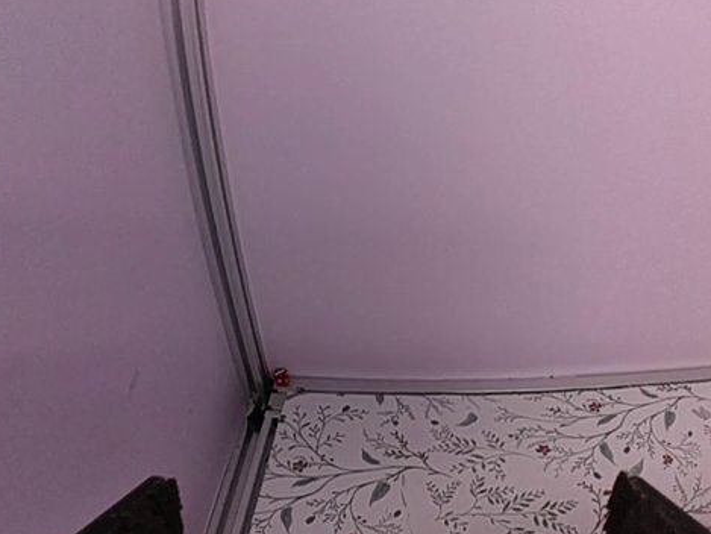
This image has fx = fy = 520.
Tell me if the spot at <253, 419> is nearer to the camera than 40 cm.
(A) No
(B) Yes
A
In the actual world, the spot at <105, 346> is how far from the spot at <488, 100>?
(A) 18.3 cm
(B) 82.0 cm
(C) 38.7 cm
C
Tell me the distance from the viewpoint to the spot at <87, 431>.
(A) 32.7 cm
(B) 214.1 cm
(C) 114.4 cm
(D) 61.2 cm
A
